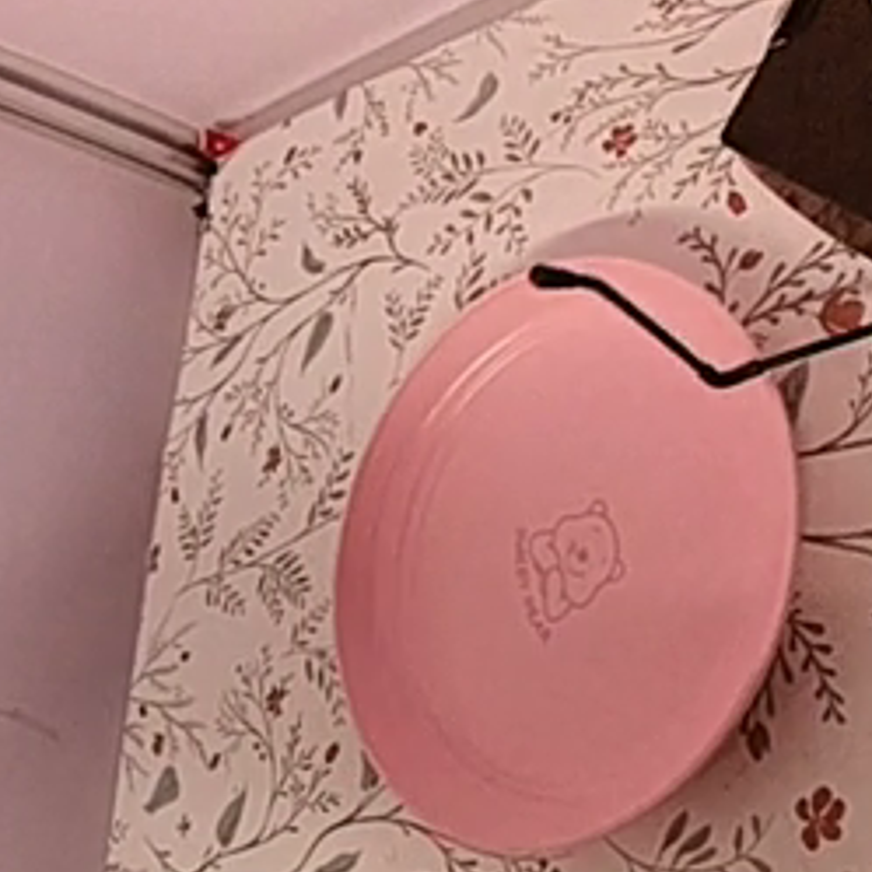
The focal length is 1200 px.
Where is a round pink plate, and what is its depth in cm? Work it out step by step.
Pixel: (569, 548)
Edges: (438, 827), (665, 354)
Span in pixels = sqrt((665 - 438)**2 + (827 - 354)**2) = 525 px
Physical span ~ 17.7 cm
Distance from the camera = focal length * physical span / span in pixels = 1200 * 17.7 / 525 = 40.5 cm
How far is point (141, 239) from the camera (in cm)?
71.1
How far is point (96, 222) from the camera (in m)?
0.69
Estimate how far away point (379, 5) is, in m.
0.53
